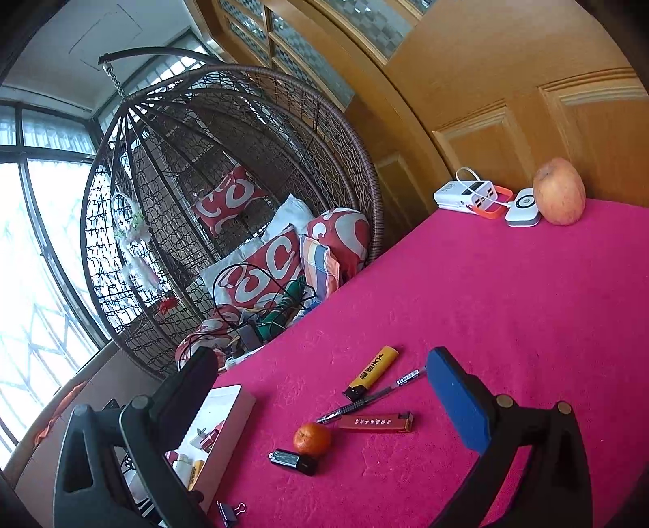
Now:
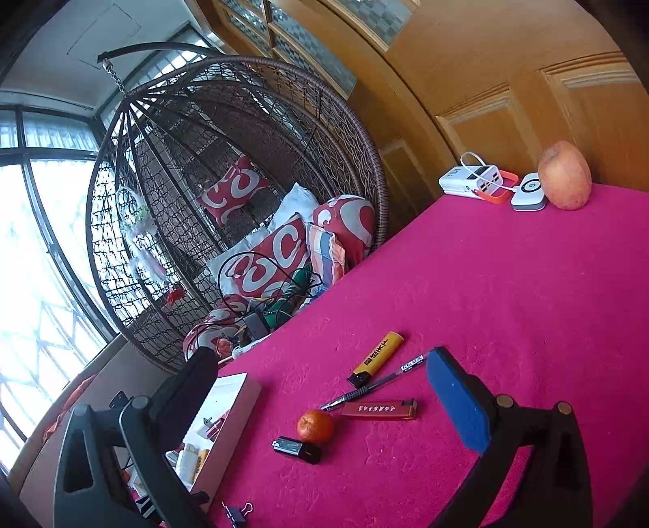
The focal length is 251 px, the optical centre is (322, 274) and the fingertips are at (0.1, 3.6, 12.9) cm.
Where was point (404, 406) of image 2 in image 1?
[400, 419]
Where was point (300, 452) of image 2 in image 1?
[297, 464]
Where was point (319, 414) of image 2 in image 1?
[316, 426]
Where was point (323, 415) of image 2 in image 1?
[319, 428]
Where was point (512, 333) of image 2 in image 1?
[506, 347]
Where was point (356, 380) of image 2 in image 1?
[352, 394]
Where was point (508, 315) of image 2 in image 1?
[502, 330]
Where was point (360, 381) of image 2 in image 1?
[356, 395]
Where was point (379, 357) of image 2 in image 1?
[375, 371]
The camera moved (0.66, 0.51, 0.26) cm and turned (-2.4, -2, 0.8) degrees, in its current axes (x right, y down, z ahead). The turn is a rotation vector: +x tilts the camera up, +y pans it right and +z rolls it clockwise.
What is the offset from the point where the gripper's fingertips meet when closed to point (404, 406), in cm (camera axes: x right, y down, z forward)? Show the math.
Same point in image 1: (400, 419)
Lens distortion: too large to triangulate
Depth by eye ≈ 19.0 cm
Right of the camera ≈ 7.2 cm
Down from the camera ≈ 11.6 cm
Offset = (right, down, depth) - fingertips = (7.2, 11.6, 19.0) - (0.1, 3.6, 12.9) = (7.1, 8.0, 6.1) cm
If I closed now, would that point be between the fingertips? no
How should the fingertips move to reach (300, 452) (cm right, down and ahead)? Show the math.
Same point in image 1: (297, 464)
Lens distortion: too large to triangulate
Depth by eye ≈ 19.7 cm
Right of the camera ≈ -2.1 cm
Down from the camera ≈ 17.2 cm
Offset = (right, down, depth) - fingertips = (-2.1, 17.2, 19.7) - (0.1, 3.6, 12.9) = (-2.2, 13.6, 6.8) cm
If I closed now, would that point be between the fingertips? no
